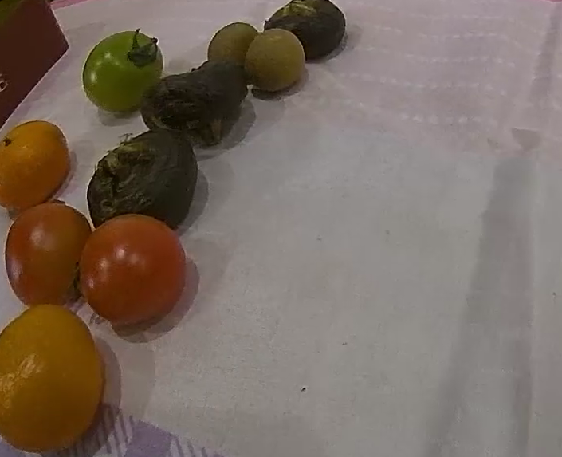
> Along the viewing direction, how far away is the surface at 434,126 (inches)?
Maybe 6.5 in.
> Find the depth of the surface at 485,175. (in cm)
I'd say 14.8 cm.
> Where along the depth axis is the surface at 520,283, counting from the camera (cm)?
The surface at 520,283 sits about 12.2 cm away.
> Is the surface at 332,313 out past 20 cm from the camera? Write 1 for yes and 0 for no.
0
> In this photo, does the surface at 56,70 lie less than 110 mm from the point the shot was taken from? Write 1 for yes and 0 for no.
0
